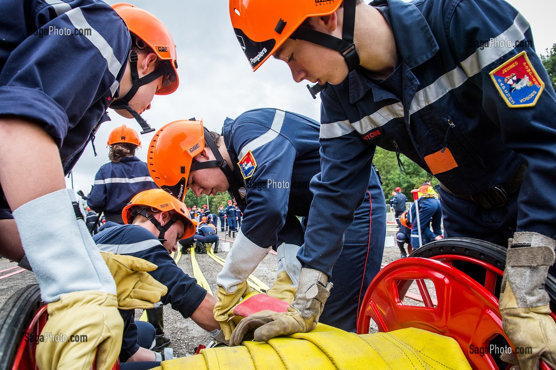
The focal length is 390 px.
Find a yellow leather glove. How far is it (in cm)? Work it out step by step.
Pixel: (294, 313)
Edges: (230, 346), (331, 284)
Size in the image = sqrt((331 - 230)^2 + (346 - 284)^2) = 119 px
Real size: about 26.7 cm
Distance = focal length * real size / size in the image = 390 * 26.7 / 119 = 87.5 cm
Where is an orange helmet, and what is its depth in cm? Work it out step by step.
Pixel: (175, 154)
Edges: (164, 189), (186, 120)
Size in the image = sqrt((186 - 164)^2 + (189 - 120)^2) = 72 px
Real size: about 27.4 cm
Distance = focal length * real size / size in the image = 390 * 27.4 / 72 = 148.4 cm
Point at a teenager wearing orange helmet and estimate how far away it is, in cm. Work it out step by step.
Pixel: (271, 205)
Edges: (174, 121), (364, 292)
Size in the image = sqrt((364 - 174)^2 + (292 - 121)^2) = 256 px
Real size: about 81.0 cm
Distance = focal length * real size / size in the image = 390 * 81.0 / 256 = 123.4 cm
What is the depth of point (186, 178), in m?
1.469
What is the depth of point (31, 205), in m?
0.556
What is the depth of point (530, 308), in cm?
62.7
